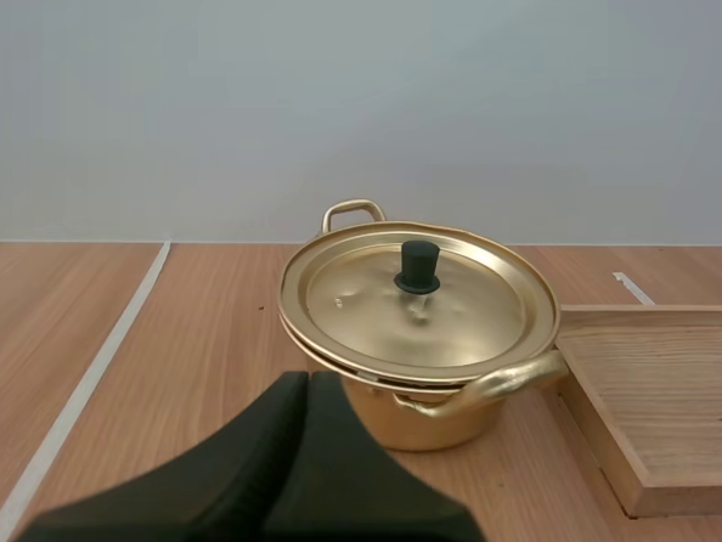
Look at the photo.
How far away from the viewer does the spot at (603, 158) sit? No need to be exact. Reply in plain English.
=> Somewhere near 0.47 metres.
How far away from the viewer does the lid at (359, 300) sit? No need to be exact. Reply in plain English.
=> Somewhere near 0.28 metres.
How far away from the viewer does the spot at (630, 384) sit? No need to be exact. Reply in plain English.
=> Somewhere near 0.32 metres.
How far away from the viewer does the spot at (675, 534) sit? No need to be exact. Reply in plain English.
=> Somewhere near 0.24 metres.
How far away from the viewer does the spot at (269, 188) sit? No need to be exact. Reply in plain English.
=> Somewhere near 0.46 metres.
How far away from the viewer does the spot at (265, 427) sit? No need to be exact. Reply in plain English.
=> Somewhere near 0.09 metres.
